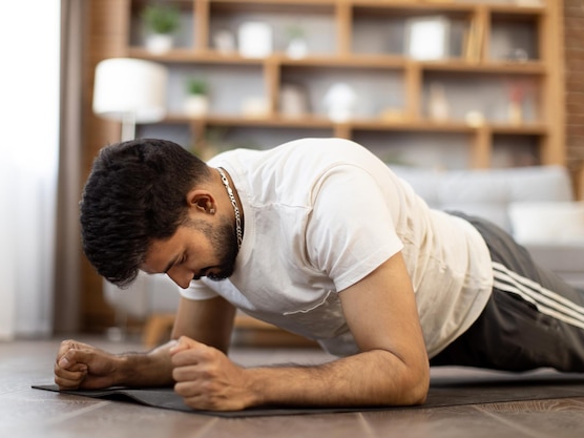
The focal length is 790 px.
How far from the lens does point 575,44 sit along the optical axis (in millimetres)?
5513

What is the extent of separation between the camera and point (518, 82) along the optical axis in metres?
5.38

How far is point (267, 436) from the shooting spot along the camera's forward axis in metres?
1.02

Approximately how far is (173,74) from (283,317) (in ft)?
13.1

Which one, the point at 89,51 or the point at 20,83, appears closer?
the point at 20,83

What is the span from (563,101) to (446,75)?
0.82m

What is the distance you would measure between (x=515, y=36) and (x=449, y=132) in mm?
857

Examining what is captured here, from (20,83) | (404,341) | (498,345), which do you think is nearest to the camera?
(404,341)

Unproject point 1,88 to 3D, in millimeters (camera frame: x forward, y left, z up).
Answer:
(3932, 1442, 647)

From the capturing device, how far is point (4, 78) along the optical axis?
13.0ft

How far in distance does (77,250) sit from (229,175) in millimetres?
3315

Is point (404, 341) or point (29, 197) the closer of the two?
point (404, 341)

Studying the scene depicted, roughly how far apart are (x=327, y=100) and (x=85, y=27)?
63.4 inches

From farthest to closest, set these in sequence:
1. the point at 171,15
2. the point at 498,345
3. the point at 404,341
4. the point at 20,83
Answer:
the point at 171,15 > the point at 20,83 > the point at 498,345 > the point at 404,341

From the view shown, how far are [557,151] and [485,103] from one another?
2.02 feet

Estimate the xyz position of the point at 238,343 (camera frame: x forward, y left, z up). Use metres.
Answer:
(4.36, 0.29, -0.69)

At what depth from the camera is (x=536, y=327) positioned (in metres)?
1.65

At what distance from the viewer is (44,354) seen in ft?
9.40

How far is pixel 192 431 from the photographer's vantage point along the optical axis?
105cm

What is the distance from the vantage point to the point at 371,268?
121 cm

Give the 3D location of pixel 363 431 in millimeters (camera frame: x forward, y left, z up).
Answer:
(1066, -98, -288)

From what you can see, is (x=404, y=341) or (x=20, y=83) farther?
(x=20, y=83)

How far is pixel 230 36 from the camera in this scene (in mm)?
5215
